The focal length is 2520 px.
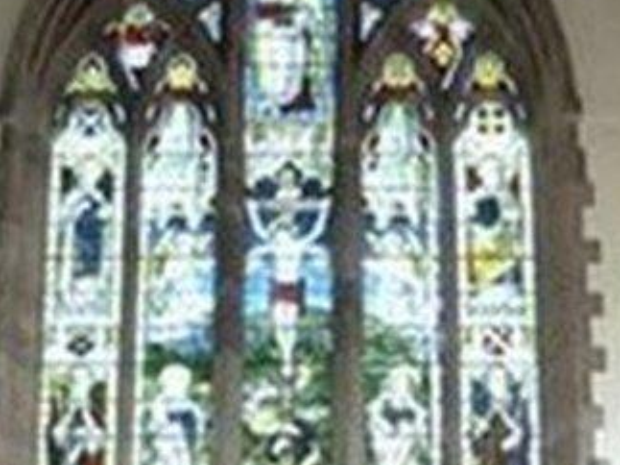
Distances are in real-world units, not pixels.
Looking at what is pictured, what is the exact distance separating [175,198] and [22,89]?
0.83m

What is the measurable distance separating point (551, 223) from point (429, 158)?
674mm

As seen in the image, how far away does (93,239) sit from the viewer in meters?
11.2

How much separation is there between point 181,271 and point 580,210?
69.9 inches

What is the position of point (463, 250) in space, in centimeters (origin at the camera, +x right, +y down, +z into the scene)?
(68, 8, 1117)

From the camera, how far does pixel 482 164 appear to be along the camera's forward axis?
11.4 m

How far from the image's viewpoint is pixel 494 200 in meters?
11.3

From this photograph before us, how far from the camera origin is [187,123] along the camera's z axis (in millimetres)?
11410

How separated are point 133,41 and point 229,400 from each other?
70.4 inches

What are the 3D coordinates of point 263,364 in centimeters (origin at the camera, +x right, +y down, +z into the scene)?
(-20, 57, 1099)

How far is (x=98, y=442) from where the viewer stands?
10842 mm

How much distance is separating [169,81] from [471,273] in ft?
5.35

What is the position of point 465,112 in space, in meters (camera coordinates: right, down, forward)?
(0.70, -0.54, 11.45)

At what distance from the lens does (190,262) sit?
1118 centimetres

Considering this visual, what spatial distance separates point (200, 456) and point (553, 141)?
2.09 metres

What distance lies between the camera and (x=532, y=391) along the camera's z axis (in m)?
10.9

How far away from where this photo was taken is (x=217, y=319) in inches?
433

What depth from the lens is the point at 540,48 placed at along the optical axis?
11.3 metres
